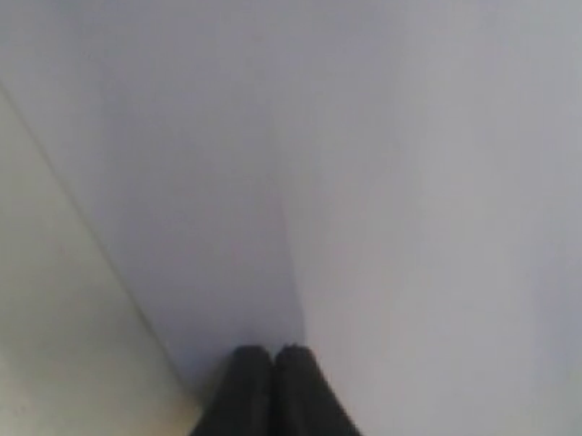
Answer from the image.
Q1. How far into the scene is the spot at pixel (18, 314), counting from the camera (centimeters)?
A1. 10.1

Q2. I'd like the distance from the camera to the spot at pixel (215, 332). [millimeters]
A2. 117

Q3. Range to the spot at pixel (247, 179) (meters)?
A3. 0.111

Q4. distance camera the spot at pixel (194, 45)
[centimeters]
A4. 10.0

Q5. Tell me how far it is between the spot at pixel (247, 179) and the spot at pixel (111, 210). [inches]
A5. 0.9

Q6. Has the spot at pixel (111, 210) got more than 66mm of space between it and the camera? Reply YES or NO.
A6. YES

